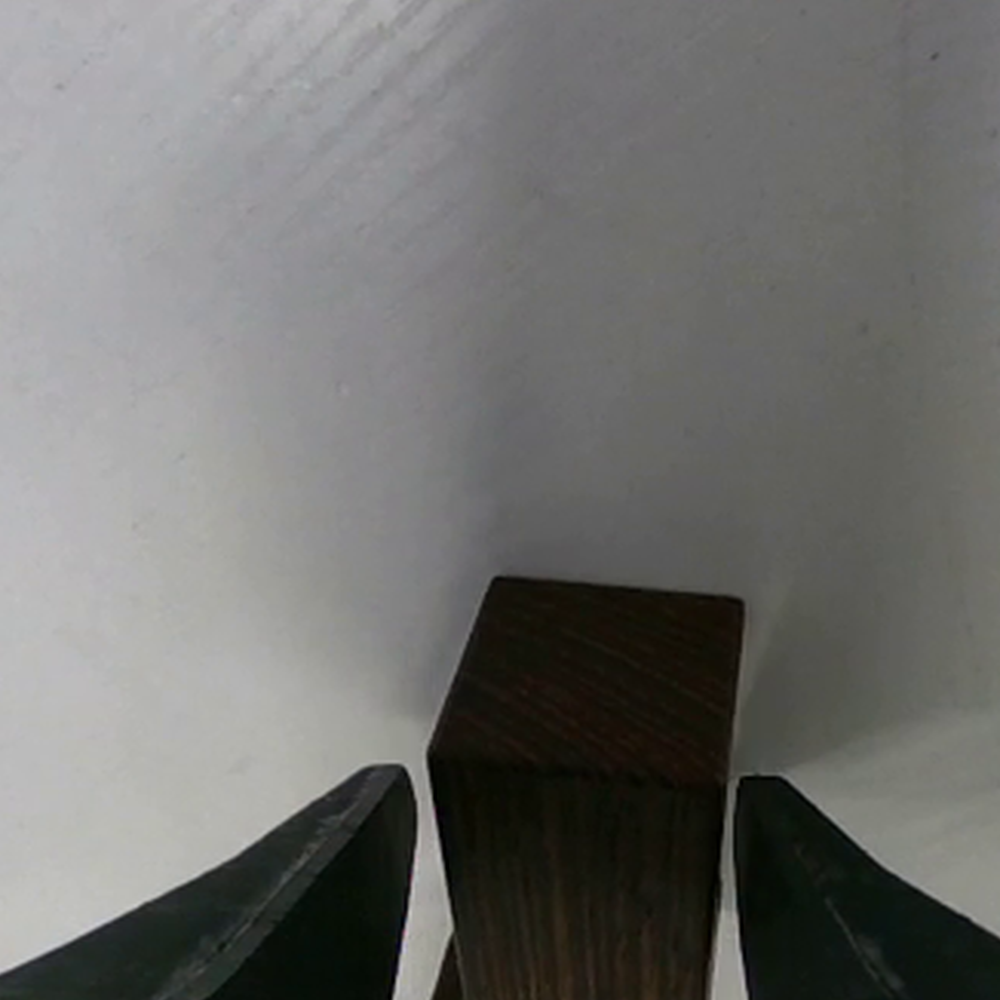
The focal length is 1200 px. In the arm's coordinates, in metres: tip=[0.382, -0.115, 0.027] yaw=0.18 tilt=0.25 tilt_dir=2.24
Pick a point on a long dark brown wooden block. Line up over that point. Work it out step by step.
Long dark brown wooden block: pixel (584, 725)
Going straight down, the gripper lands at: (572, 796)
Gap right in the picture ~ 0.004 m
Gap up in the picture ~ 0.025 m
Picture right, in the arm's axes = (cos(yaw), sin(yaw)) = (cos(0.18), sin(0.18)) = (0.984, 0.179)
Picture up, in the arm's axes = (-sin(yaw), cos(yaw)) = (-0.179, 0.984)
Move = gap right * picture right + gap up * picture up = 0.004 * (0.984, 0.179) + 0.025 * (-0.179, 0.984) = (-0.001, 0.025) m
Goal = tip + move = (0.382, -0.115) + (-0.001, 0.025) = (0.381, -0.090) m
Length of the move = sqrt((-0.001)**2 + 0.025**2) = 0.025 m
Lined up before moving (within 0.02 m)? 0.025 >= 0.02, so no
